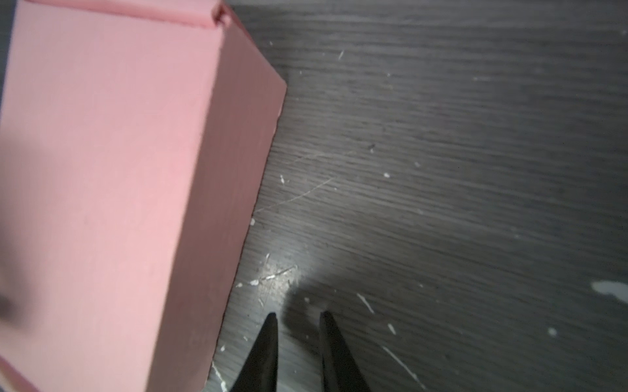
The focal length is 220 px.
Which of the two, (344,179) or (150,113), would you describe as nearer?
(150,113)

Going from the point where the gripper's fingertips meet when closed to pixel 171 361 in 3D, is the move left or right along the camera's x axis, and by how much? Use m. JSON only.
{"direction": "left", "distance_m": 0.048}

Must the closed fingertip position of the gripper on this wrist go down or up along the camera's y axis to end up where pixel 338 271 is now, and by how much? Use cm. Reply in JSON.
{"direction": "up", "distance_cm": 2.0}

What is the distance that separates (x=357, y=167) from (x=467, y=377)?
85 mm

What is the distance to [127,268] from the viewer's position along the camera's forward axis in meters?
0.075

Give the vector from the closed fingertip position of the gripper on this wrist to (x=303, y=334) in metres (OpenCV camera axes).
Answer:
(0.003, 0.008, 0.006)

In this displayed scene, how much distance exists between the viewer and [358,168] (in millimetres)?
92

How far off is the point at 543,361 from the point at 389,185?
76 millimetres

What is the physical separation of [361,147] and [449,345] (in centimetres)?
8.0

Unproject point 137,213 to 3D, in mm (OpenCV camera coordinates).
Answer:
(-53, 5, 73)

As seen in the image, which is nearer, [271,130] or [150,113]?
[150,113]

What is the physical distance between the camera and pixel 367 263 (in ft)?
0.301

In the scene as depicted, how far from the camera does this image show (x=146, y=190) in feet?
0.234

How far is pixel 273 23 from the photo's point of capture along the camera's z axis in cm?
10.1

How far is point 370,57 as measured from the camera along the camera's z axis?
9.0 centimetres

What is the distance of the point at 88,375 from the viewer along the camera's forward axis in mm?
82

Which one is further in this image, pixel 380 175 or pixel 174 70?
pixel 380 175

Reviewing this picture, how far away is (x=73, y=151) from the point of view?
81 millimetres

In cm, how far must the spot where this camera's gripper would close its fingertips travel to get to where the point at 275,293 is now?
1.6

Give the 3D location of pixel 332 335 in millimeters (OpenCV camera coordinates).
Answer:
(11, 45, 76)

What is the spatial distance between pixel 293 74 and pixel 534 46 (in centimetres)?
8.6

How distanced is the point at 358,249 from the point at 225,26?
0.086 metres

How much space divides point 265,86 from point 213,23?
2.5cm

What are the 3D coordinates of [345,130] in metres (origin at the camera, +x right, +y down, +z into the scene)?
(0.019, -0.027, 0.093)

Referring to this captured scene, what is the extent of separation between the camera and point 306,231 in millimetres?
99
